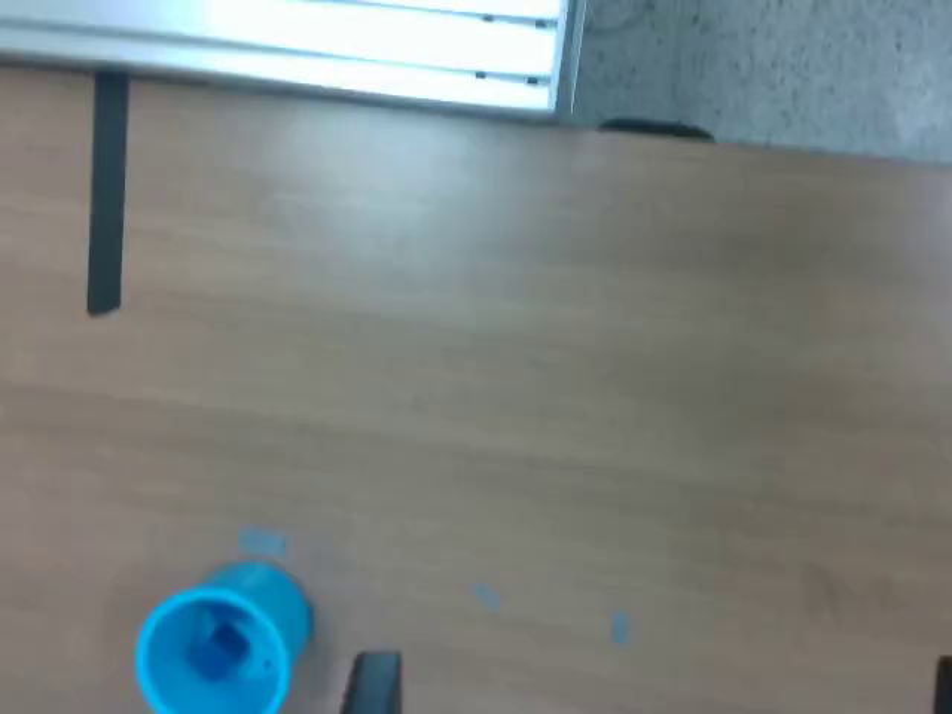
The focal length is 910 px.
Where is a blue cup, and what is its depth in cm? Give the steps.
Pixel: (219, 646)
Opposite edges: (140, 637), (308, 637)
Span in pixels = 308 - 140 = 168 px
Real span ≈ 10.5 cm
Depth = focal length × real span / span in pixels = 910 × 10.5 / 168 = 56.9 cm
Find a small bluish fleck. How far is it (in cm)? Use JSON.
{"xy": [484, 594], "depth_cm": 62.3}
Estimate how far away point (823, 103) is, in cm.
125.9
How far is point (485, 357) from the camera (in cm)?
59.8
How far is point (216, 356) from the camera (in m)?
0.618
